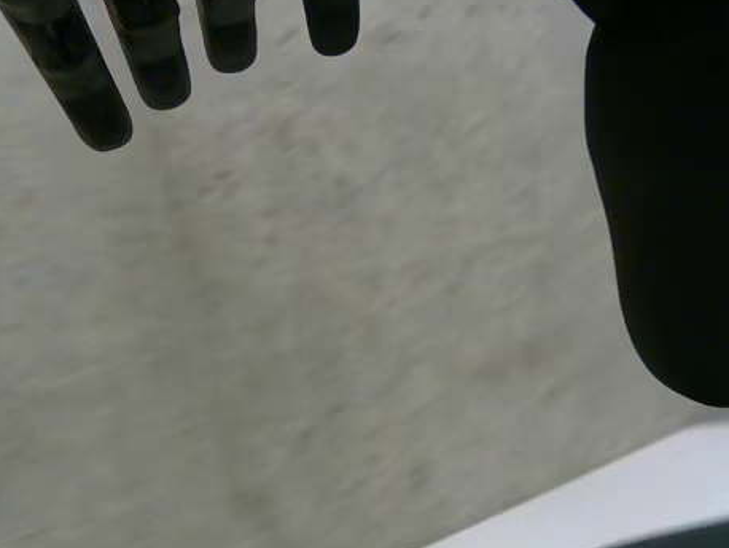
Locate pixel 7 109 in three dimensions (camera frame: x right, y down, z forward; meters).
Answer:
(-0.319, -0.147, 0.552)

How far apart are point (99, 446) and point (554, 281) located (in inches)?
21.81

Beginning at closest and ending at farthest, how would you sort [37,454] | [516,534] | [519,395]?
[37,454]
[516,534]
[519,395]

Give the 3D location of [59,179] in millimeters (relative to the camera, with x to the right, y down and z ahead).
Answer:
(-277, -86, 562)

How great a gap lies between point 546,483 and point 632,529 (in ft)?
0.562

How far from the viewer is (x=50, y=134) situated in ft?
1.850

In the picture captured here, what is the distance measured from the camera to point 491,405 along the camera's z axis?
0.723 meters

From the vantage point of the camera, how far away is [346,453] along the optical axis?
0.639 metres

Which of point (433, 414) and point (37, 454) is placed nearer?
point (37, 454)

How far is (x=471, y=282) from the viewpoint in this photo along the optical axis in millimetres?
737

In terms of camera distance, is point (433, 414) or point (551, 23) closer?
point (433, 414)

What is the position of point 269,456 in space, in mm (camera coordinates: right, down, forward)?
(-93, 179, 605)

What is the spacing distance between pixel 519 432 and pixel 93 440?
466mm

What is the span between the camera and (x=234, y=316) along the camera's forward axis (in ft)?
2.008

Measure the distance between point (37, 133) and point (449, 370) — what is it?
0.481 meters

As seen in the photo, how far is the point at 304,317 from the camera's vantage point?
2.108ft

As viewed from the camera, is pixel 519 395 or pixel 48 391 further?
pixel 519 395

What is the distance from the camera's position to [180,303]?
1.939 ft

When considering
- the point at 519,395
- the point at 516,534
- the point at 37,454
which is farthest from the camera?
the point at 519,395

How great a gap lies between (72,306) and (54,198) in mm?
99

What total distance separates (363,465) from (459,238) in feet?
0.926

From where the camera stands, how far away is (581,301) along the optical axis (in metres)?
0.805

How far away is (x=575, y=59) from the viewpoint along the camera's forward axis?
34.07 inches
